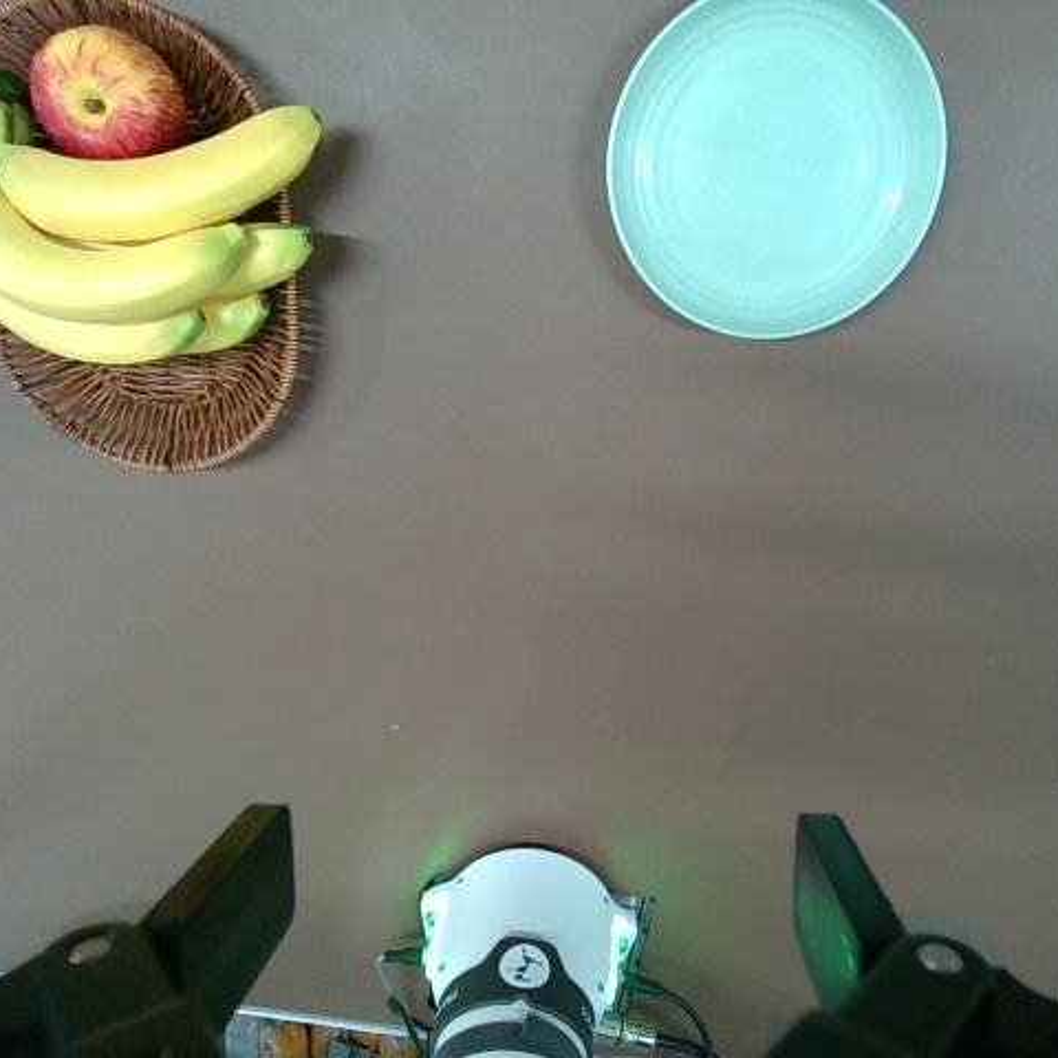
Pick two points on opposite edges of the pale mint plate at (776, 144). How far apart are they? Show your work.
Real span ~ 19.9 cm
Edge pixels: (607, 169), (944, 169)
Span in pixels = 944 - 607 = 337 px
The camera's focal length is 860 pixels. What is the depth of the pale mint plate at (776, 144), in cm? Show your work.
Depth = focal length * real span / span in pixels = 860 * 19.9 / 337 = 50.8 cm
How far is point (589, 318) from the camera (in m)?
0.560
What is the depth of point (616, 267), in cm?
54.7
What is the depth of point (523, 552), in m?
0.622
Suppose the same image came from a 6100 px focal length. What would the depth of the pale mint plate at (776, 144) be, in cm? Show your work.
Depth = focal length * real span / span in pixels = 6100 * 19.9 / 337 = 360.2 cm
